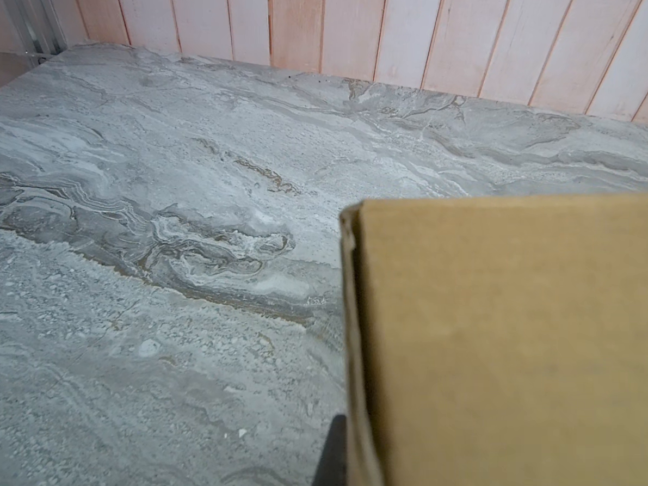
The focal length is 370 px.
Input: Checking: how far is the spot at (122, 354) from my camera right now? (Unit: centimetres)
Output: 21.3 centimetres
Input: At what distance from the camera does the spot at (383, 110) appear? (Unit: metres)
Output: 0.417 metres
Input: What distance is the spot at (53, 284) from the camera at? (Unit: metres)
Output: 0.242 metres
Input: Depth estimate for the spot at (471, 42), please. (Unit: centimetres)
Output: 42.7 centimetres
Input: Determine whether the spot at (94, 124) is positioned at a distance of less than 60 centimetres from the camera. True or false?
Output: true
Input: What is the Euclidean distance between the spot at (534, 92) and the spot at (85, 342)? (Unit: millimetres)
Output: 527 millimetres
